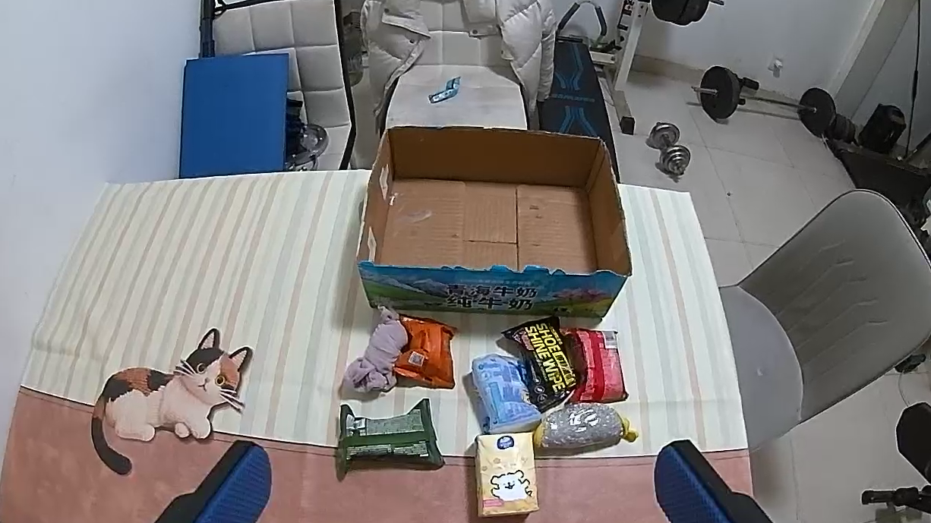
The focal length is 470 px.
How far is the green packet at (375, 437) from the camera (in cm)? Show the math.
Physical span ≈ 9.7 cm
Endpoints: (339, 441), (434, 431)
Span in pixels = √((434 - 339)² + (441 - 431)²) = 96 px
Distance = focal length · physical span / span in pixels = 470 · 9.7 / 96 = 47.5 cm
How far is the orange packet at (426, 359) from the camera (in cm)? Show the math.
Physical span ≈ 7.0 cm
Endpoints: (423, 383), (431, 320)
Span in pixels = √((431 - 423)² + (383 - 320)²) = 64 px
Distance = focal length · physical span / span in pixels = 470 · 7.0 / 64 = 51.4 cm
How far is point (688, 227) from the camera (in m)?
0.63
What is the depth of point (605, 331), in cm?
52.0
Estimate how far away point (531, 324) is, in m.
0.52
